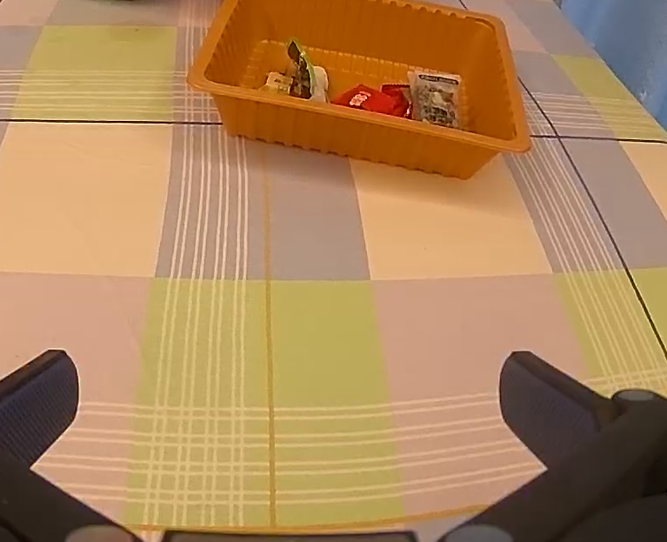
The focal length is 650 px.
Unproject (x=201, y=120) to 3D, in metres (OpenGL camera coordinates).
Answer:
(-0.115, 0.130, -0.545)

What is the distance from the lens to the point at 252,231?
1.528ft

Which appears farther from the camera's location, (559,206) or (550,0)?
(550,0)

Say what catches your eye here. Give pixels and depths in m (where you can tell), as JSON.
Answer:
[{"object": "clear packet", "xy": [437, 97]}, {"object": "orange plastic tray", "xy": [506, 83], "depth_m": 0.539}, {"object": "green-white packet", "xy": [303, 70], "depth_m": 0.559}]

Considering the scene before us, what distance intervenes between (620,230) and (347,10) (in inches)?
13.30

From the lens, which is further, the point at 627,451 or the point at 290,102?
the point at 290,102

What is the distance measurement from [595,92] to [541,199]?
0.778 feet

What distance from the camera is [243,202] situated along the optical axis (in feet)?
1.593

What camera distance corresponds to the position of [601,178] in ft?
1.890

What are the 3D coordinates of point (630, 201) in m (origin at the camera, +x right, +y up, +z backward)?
(0.278, 0.059, -0.559)

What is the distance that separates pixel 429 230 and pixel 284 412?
7.74 inches

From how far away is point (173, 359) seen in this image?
0.383m

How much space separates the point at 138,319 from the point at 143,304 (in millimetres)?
13

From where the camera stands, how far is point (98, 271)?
0.417m

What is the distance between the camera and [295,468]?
0.349m

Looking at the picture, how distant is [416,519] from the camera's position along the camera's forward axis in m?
0.337

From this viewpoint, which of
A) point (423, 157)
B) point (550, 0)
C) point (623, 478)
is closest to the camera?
point (623, 478)

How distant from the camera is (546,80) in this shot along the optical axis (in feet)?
2.259
